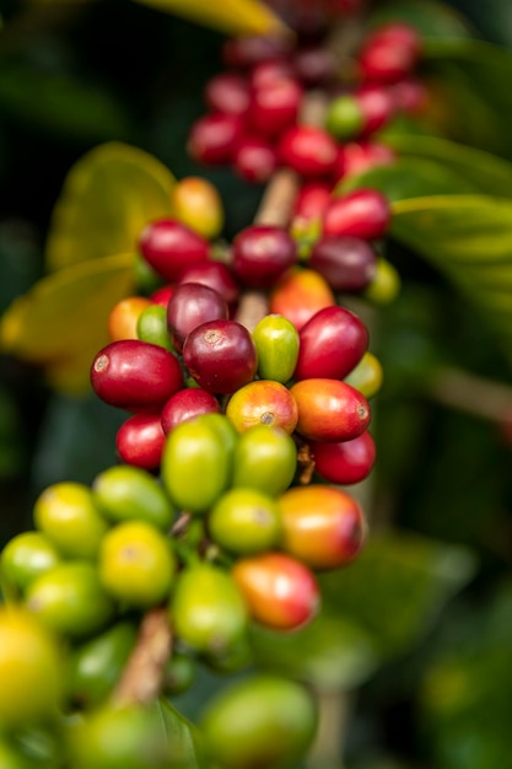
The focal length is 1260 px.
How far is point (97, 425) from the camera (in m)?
0.337
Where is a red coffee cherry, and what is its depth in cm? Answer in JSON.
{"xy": [135, 375], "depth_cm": 19.9}
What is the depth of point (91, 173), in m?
0.290
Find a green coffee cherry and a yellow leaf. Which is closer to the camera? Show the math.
Green coffee cherry: pixel (259, 724), depth ~ 16.6 cm
Yellow leaf: pixel (107, 204), depth ~ 29.5 cm
Compare the depths: 16.6 < 29.5
Closer to the camera: green coffee cherry
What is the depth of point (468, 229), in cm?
25.0
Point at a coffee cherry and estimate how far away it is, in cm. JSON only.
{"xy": [197, 464], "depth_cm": 18.1}
